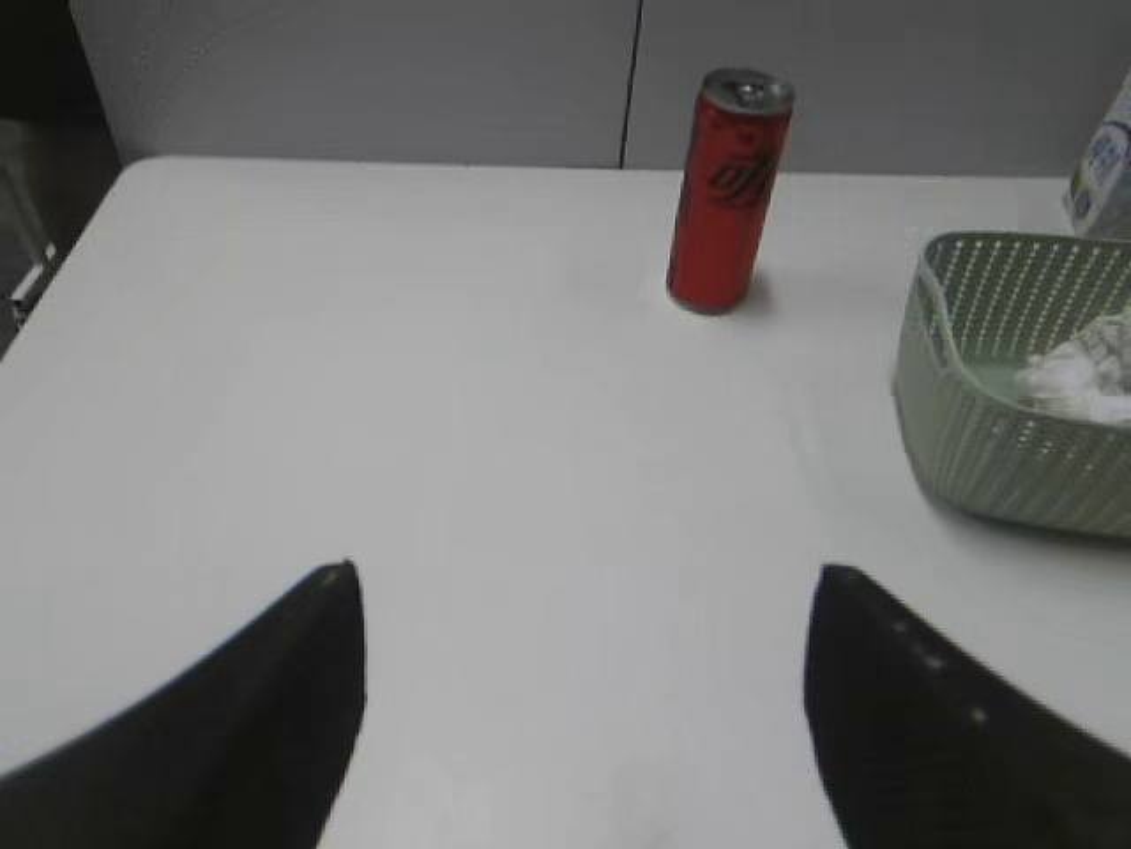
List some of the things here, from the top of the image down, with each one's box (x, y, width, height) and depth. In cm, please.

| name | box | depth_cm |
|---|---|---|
| red soda can | [668, 69, 125, 244] | 46.6 |
| green plastic basket | [896, 232, 235, 306] | 51.7 |

